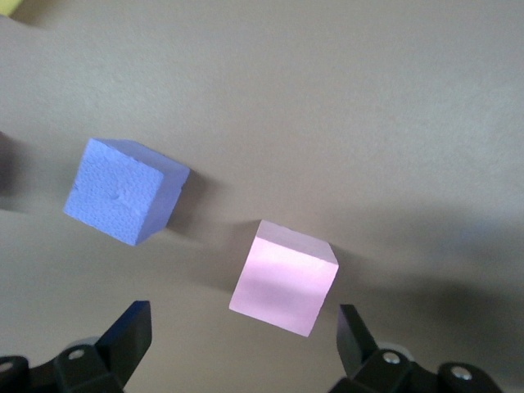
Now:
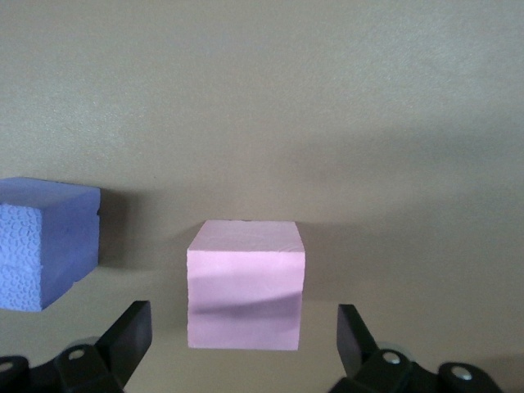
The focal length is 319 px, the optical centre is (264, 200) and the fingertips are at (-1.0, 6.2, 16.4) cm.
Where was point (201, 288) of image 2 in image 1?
[255, 267]
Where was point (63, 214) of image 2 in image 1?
[169, 181]
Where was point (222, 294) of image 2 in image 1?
[270, 276]
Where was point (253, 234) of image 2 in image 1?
[299, 241]
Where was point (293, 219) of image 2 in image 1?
[327, 240]
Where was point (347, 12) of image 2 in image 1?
[419, 101]
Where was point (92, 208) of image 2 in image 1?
[181, 182]
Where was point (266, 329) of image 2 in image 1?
[291, 313]
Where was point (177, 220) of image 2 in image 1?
[238, 212]
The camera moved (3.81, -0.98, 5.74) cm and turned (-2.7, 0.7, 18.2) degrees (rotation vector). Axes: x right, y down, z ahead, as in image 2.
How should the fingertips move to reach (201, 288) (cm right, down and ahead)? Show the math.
Match in image 1: (255, 267)
Lens distortion: small
With the camera's turn undone = (255, 267) rotated by (2.7, -0.7, -18.2) degrees = (270, 252)
Shift in x = 270 - 201 = 69 px
Pixels from centre = 270 - 264 = 6 px
Depth = (focal length * move right - pixels from centre * move ahead) / shift = (319 * 3.81 - 6 * 5.74) / 69 = (1215.39 - 34.44) / 69 = 1180.95 / 69 = 17.1 cm
Right of the camera = (x - centre x) * depth / focal length = (201 - 264) * 17.1 / 319 = -3.4 cm
Down from the camera = (y - centre y) * depth / focal length = (288 - 200) * 17.1 / 319 = 4.7 cm
From the fingertips = (right, down, depth) - fingertips = (-3.4, 4.7, 17.1) - (-1.0, 6.2, 16.4) = (-2.4, -1.5, 0.7) cm
Is that point where the fingertips would close? maybe
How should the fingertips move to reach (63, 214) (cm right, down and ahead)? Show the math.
Match in image 1: (169, 181)
Lens distortion: small
With the camera's turn undone = (169, 181) rotated by (2.7, -0.7, -18.2) degrees = (161, 197)
Shift in x = 161 - 63 = 98 px
Pixels from centre = 161 - 264 = -103 px
Depth = (focal length * move right - pixels from centre * move ahead) / shift = (319 * 3.81 - (-103) * 5.74) / 98 = (1215.39 - (-591.22)) / 98 = 1806.61 / 98 = 18.4 cm
Right of the camera ≈ -11.7 cm
Down from the camera ≈ 0.9 cm
From the fingertips = (right, down, depth) - fingertips = (-11.7, 0.9, 18.4) - (-1.0, 6.2, 16.4) = (-10.7, -5.3, 2.0) cm
Is that point where the fingertips would close? no
